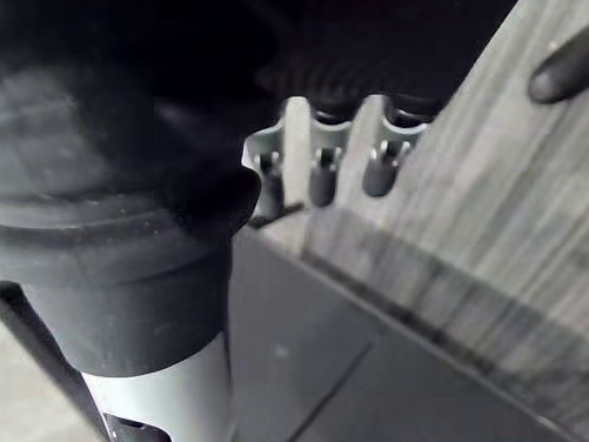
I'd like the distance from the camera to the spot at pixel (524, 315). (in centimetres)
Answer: 62.9 cm.
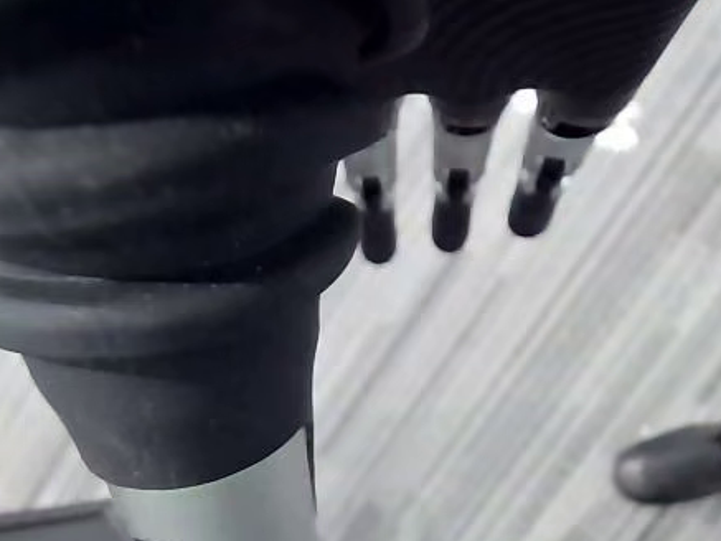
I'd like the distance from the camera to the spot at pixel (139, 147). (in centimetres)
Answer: 4.9 cm.
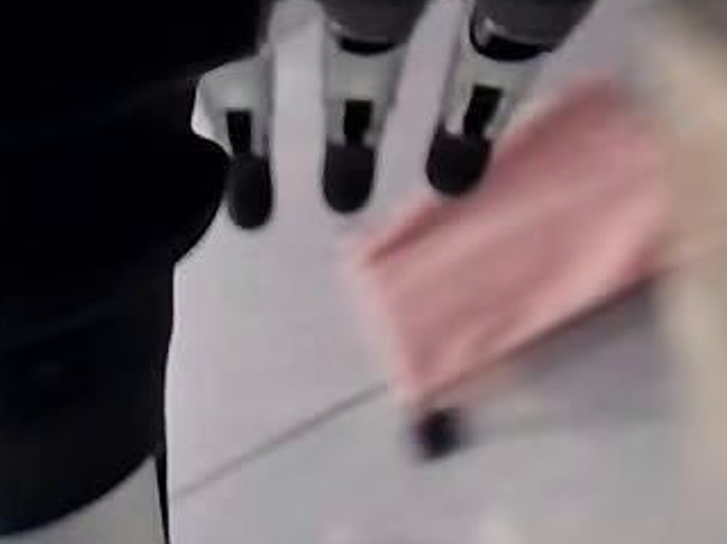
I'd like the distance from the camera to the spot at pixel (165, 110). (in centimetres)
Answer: 6.0 cm.
